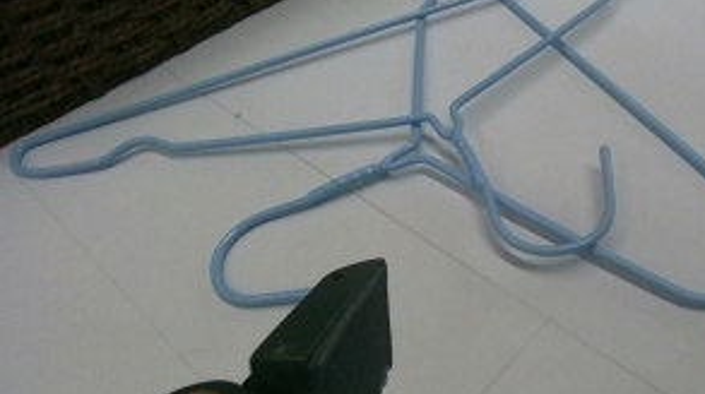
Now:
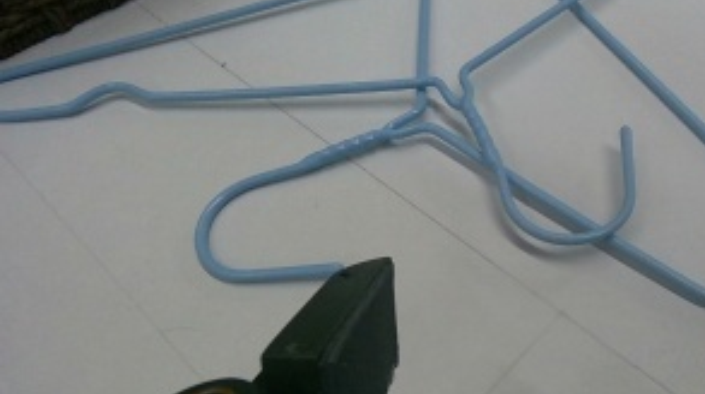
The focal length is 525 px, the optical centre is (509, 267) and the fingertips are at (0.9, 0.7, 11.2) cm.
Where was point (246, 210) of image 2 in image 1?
[257, 241]
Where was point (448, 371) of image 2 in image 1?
[442, 377]
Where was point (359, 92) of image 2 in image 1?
[359, 131]
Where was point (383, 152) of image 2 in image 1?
[382, 183]
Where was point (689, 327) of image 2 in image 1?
[674, 329]
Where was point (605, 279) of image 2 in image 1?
[589, 287]
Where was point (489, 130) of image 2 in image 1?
[477, 157]
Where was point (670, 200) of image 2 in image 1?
[650, 211]
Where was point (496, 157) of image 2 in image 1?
[484, 180]
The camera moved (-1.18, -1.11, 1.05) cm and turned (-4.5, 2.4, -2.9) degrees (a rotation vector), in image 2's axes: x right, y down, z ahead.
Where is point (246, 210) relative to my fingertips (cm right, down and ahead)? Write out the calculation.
Match in image 1: (257, 241)
Lens distortion: small
Corrected for the turn = (257, 241) rotated by (4.5, -2.4, 2.9) degrees = (230, 185)
Shift in y = 185 - 210 = -25 px
Pixels from centre = 185 - 267 = -82 px
Depth = (focal length * move down - pixels from centre * move ahead) / shift = (525 * (-1.11) - (-82) * 1.05) / (-25) = (-582.75 - (-86.1)) / (-25) = -496.65 / (-25) = 19.9 cm
Right of the camera = (x - centre x) * depth / focal length = (246 - 509) * 19.9 / 525 = -10.0 cm
Down from the camera = (y - centre y) * depth / focal length = (210 - 267) * 19.9 / 525 = -2.2 cm
Offset = (right, down, depth) - fingertips = (-10.0, -2.2, 19.9) - (0.9, 0.7, 11.2) = (-10.9, -2.9, 8.7) cm
Between the fingers? no
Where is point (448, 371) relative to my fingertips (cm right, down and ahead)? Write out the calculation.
Match in image 1: (442, 377)
Lens distortion: small
Corrected for the turn = (442, 377) rotated by (4.5, -2.4, 2.9) degrees = (416, 331)
Shift in y = 331 - 371 = -40 px
Pixels from centre = 331 - 267 = 64 px
Depth = (focal length * move down - pixels from centre * move ahead) / shift = (525 * (-1.11) - 64 * 1.05) / (-40) = (-582.75 - 67.2) / (-40) = -649.95 / (-40) = 16.2 cm
Right of the camera = (x - centre x) * depth / focal length = (448 - 509) * 16.2 / 525 = -1.9 cm
Down from the camera = (y - centre y) * depth / focal length = (371 - 267) * 16.2 / 525 = 3.2 cm
Offset = (right, down, depth) - fingertips = (-1.9, 3.2, 16.2) - (0.9, 0.7, 11.2) = (-2.8, 2.5, 5.0) cm
Between the fingers? no
